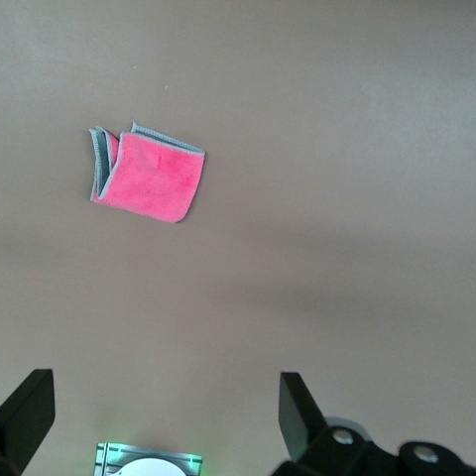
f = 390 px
### From the fingertips, how far forward (along the gripper axis) is the pink towel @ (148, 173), in cm?
39.1

### Is the target, the pink towel, left or right of where the fingers are?
left

### I'd like to know the vertical offset, gripper frame, from my fingers' line to the pink towel. Use cm. Positive means down.
-10.9

